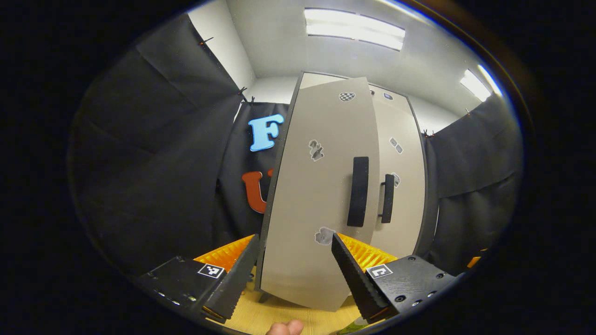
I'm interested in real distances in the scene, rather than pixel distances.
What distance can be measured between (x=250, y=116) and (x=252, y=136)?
0.231m

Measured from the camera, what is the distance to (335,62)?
55.34 inches

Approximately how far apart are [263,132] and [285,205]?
77.4 cm

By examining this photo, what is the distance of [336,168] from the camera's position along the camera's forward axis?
30.7 centimetres

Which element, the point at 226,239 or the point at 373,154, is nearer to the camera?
the point at 373,154

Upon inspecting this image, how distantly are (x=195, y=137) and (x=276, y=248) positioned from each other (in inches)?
28.74

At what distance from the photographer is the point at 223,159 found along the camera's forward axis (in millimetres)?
906

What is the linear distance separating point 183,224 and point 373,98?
3.558 feet

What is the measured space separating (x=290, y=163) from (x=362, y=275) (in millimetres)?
317

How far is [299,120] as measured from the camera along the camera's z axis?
396 millimetres

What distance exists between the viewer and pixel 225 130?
91.1cm

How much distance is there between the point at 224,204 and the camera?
33.48 inches

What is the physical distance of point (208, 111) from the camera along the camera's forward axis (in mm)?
707

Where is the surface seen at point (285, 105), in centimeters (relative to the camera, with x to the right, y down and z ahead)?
(-12.6, -59.3, 111.5)

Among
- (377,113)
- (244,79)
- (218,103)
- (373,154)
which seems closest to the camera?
(373,154)

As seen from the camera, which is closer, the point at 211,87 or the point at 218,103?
the point at 211,87

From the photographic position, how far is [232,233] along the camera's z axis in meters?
0.839

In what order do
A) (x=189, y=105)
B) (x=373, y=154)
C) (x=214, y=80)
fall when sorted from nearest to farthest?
(x=373, y=154), (x=189, y=105), (x=214, y=80)

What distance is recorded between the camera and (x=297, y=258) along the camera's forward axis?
0.279 meters

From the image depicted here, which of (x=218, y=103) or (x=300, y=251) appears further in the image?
(x=218, y=103)

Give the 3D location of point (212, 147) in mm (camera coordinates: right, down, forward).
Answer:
(-539, -156, 794)

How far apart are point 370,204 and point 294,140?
0.249 metres

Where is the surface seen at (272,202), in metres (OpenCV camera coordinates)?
(-0.069, 0.086, 0.347)
